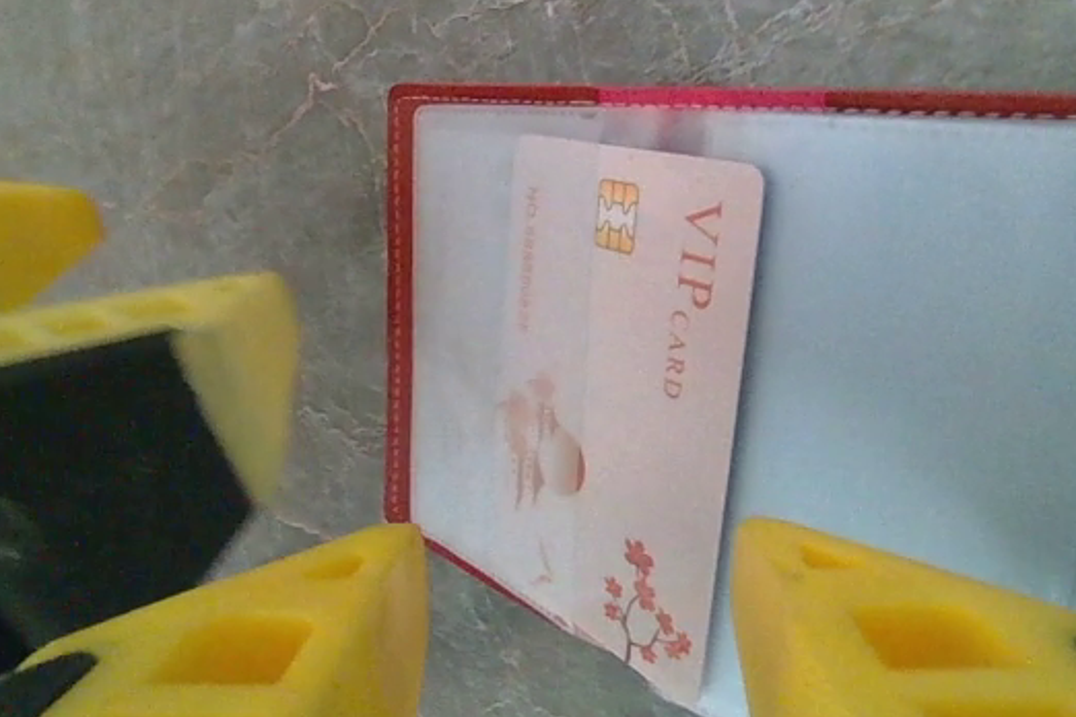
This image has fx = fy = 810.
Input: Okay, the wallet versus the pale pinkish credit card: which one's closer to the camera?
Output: The wallet, by the look of it.
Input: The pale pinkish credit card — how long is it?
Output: About 9.0 cm.
